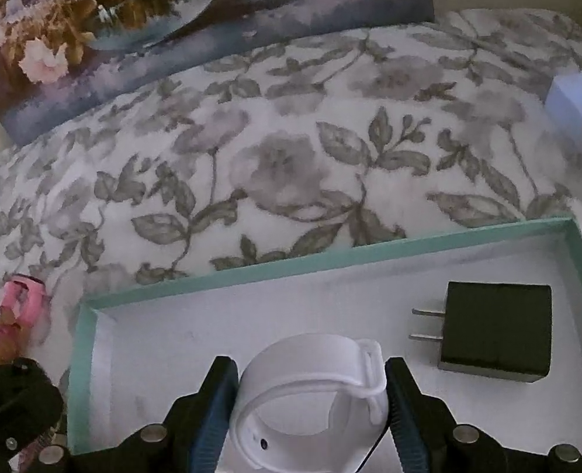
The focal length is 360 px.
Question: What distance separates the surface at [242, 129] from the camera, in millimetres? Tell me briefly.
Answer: I'd estimate 278 mm.

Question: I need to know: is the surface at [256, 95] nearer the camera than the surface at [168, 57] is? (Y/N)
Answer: Y

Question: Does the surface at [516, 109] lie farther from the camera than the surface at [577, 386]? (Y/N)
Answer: Y

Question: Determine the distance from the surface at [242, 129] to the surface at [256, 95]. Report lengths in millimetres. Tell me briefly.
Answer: It's about 42 mm.

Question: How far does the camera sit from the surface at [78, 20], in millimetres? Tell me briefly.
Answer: The depth is 300 mm.

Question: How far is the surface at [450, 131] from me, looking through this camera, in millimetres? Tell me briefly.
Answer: The surface at [450, 131] sits about 224 mm away.

